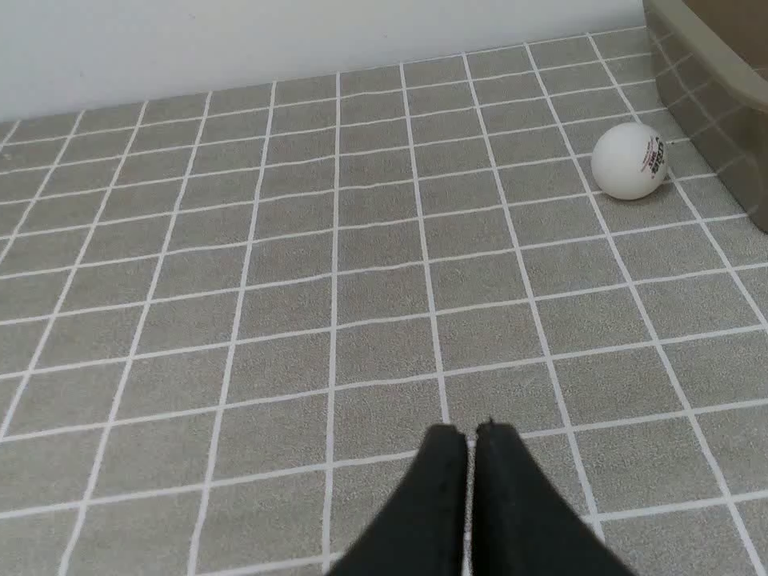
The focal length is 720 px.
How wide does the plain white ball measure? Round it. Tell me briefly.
Approximately 4 cm.
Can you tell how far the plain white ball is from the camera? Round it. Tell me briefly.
Roughly 37 cm from the viewpoint.
